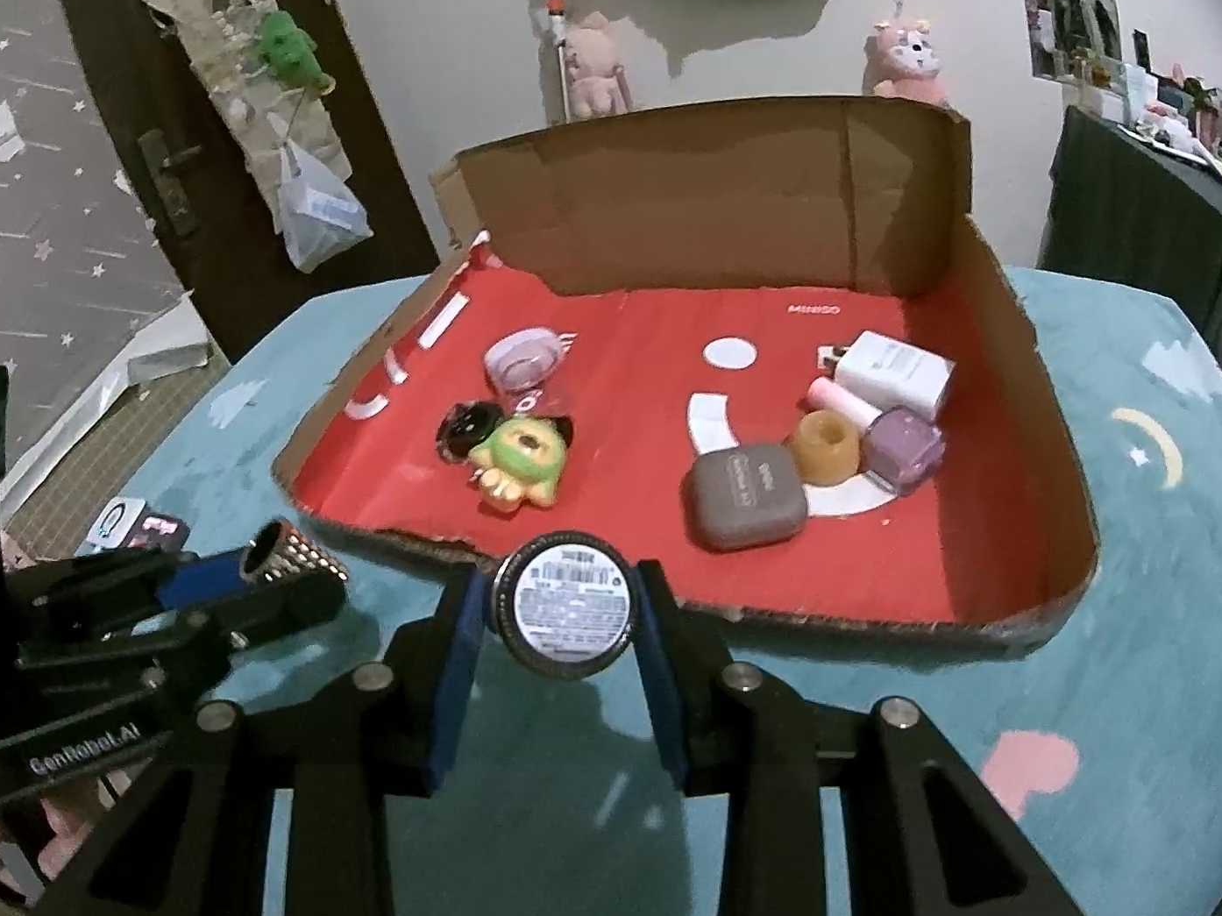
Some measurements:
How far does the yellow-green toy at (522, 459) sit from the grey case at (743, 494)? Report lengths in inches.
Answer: 4.1 in or so.
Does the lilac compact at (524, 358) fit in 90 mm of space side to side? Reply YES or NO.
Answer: YES
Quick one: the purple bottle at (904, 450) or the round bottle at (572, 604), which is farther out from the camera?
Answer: The purple bottle, I'd say.
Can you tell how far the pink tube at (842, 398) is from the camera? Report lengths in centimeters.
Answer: About 24.1 cm from the camera.
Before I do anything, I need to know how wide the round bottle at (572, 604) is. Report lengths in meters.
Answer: Maybe 0.030 m.
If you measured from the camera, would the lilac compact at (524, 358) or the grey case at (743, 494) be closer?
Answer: It looks like the grey case is nearer.
